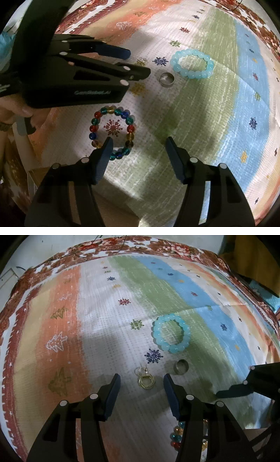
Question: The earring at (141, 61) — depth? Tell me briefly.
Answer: About 15.2cm.

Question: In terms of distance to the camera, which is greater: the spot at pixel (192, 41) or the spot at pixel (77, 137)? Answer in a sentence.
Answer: The spot at pixel (192, 41), it's more distant.

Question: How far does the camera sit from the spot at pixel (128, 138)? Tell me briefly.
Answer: Around 12.4cm.

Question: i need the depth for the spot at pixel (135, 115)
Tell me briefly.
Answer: About 13.2cm.

